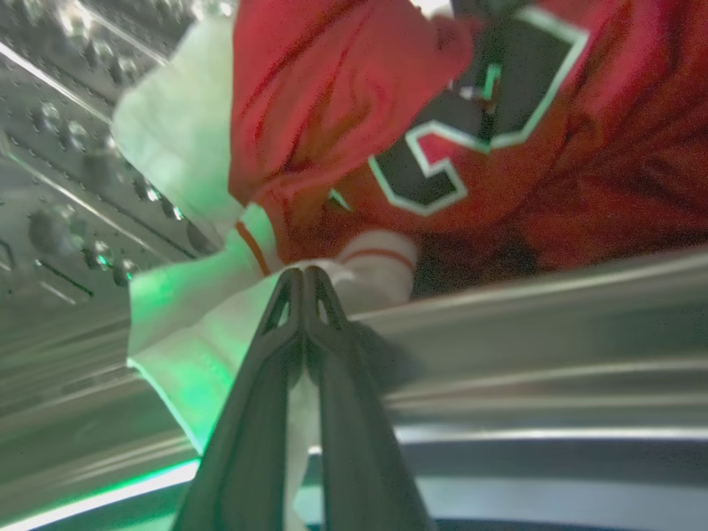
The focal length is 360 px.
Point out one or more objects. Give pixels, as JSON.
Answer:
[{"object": "smooth steel lip", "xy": [580, 324]}]

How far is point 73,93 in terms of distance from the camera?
173 mm

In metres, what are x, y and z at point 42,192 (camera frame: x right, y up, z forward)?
(-0.165, 0.039, 0.171)

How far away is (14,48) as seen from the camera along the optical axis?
162 mm

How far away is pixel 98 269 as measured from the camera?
182 mm

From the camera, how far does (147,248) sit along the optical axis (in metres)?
0.189

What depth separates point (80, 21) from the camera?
0.556 feet

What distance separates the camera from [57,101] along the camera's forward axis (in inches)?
6.75

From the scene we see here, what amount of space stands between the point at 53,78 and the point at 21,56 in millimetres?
19

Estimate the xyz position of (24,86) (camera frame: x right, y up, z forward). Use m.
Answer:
(-0.173, 0.095, 0.166)

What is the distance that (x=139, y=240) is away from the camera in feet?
0.617

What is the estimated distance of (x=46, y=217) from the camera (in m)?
0.173
